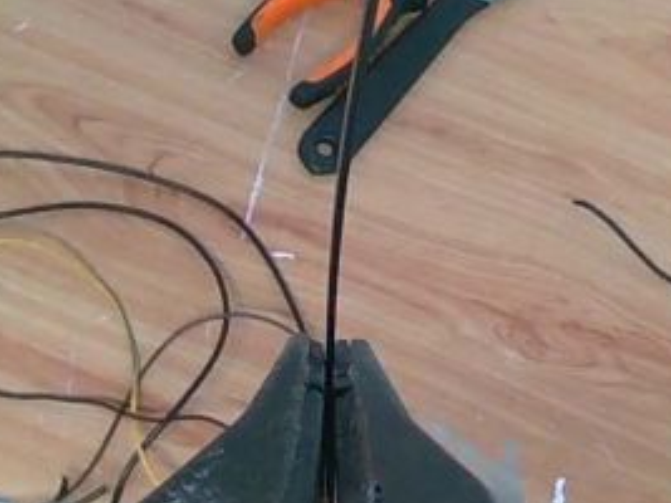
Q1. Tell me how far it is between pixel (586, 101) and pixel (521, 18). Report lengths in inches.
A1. Close to 2.2 inches.

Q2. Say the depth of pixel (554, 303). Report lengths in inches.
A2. That's 17.3 inches.

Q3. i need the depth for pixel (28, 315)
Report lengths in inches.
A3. It's about 15.7 inches away.

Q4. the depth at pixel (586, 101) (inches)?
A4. Maybe 19.2 inches.

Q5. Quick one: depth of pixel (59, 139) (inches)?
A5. The camera is 17.1 inches from pixel (59, 139).

